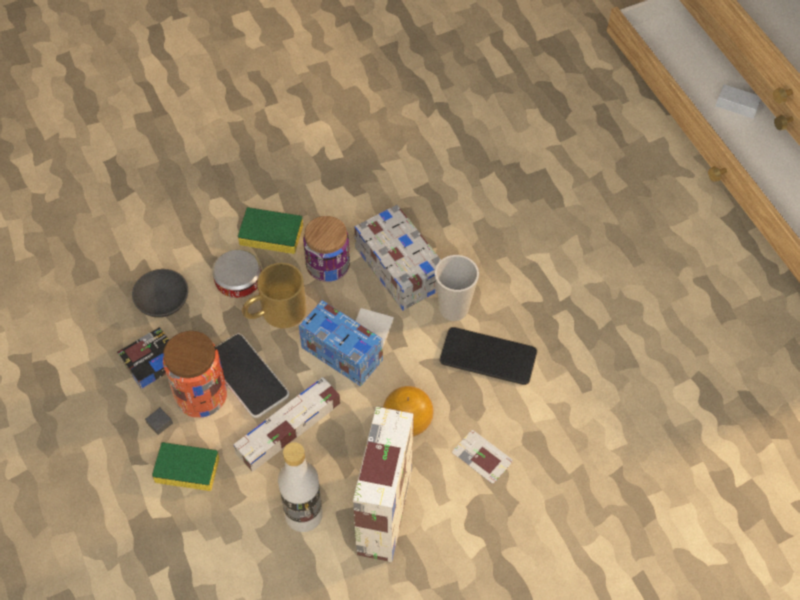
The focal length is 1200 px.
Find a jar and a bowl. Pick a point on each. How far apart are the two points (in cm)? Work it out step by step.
Jar: at (326, 248), depth ~ 204.5 cm
Bowl: at (160, 293), depth ~ 211.0 cm
Gap in the image plane ~ 30.6 cm
Depth gap = 211.0 - 204.5 = 6.5 cm
Distance = sqrt(gap in the image plane**2 + depth gap**2) = sqrt(30.6**2 + 6.5**2) = 31.3 cm
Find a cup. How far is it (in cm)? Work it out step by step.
Pixel: (455, 278)
Edges: (457, 255), (457, 320)
Size in pixels = 320 - 255 = 65 px
True size ~ 11.7 cm
Depth = focal length * true size / size in pixels = 1200 * 11.7 / 65 = 216.0 cm
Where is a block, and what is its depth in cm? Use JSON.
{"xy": [158, 421], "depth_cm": 196.1}
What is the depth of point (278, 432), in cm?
193.1
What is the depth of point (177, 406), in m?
1.989
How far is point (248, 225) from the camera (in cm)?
215.9
